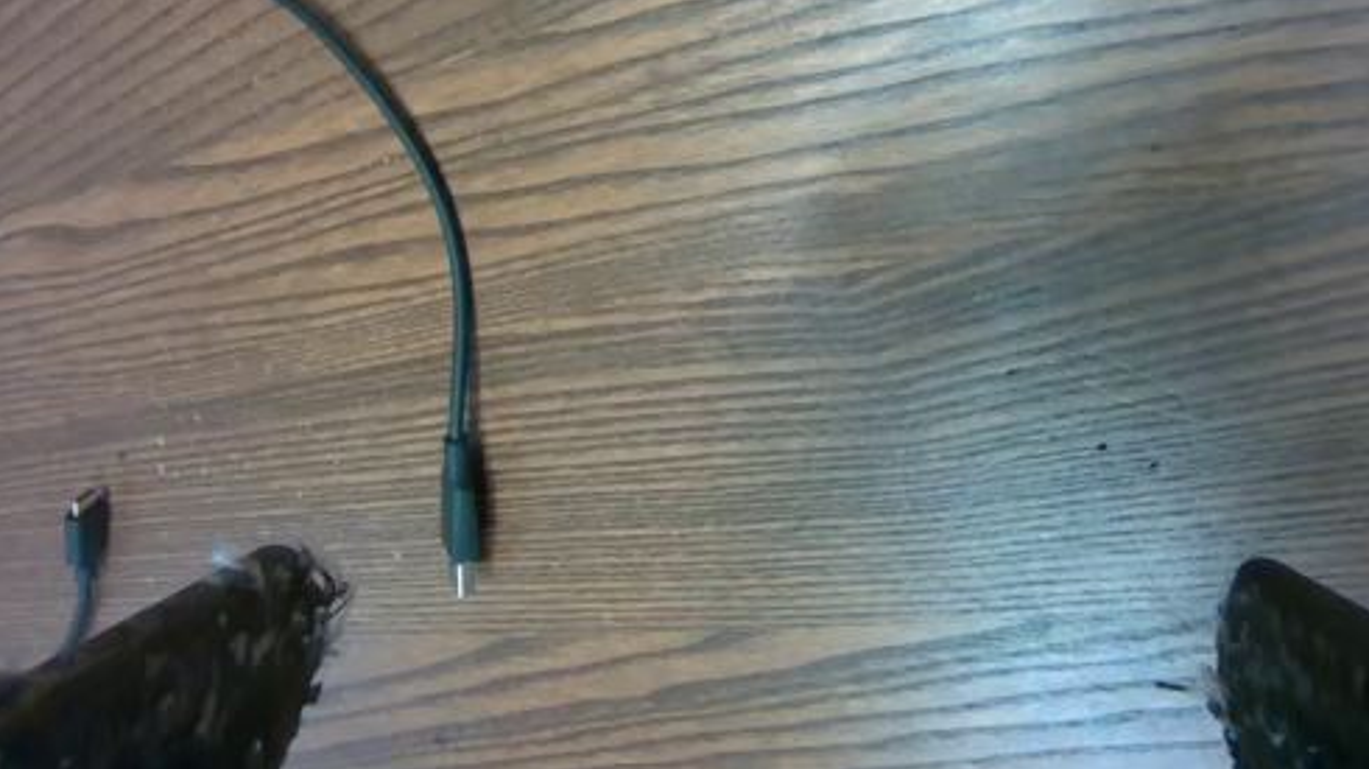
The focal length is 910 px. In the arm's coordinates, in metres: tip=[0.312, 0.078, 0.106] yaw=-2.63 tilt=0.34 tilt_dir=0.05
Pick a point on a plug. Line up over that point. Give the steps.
Plug: at (462, 524)
Spot straight below the gripper: (946, 291)
Offset right in the picture ≈ -0.131 m
Offset up in the picture ≈ -0.081 m
Picture right, in the arm's axes = (cos(yaw), sin(yaw)) = (cos(-2.63), sin(-2.63)) = (-0.872, -0.490)
Picture up, in the arm's axes = (-sin(yaw), cos(yaw)) = (0.490, -0.872)
Move = offset right × picture right + offset up × picture up = -0.131 × (-0.872, -0.490) + (-0.081) × (0.490, -0.872) = (0.075, 0.135) m
Target = tip + move = (0.312, 0.078) + (0.075, 0.135) = (0.387, 0.213) m
Length of the move = √(0.075² + 0.135²) = 0.154 m
Lined up before moving (within 0.02 m)? 0.154 ≥ 0.02, so no
